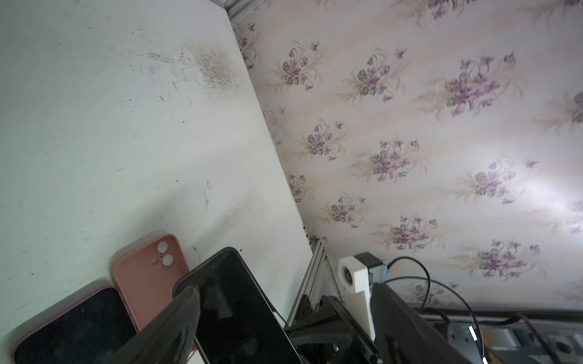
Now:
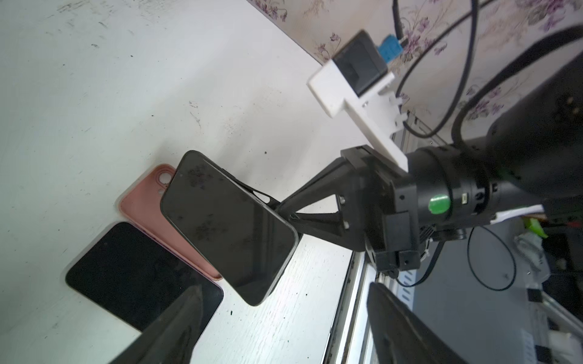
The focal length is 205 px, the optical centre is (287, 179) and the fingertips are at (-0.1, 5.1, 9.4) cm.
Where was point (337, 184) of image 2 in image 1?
[335, 334]
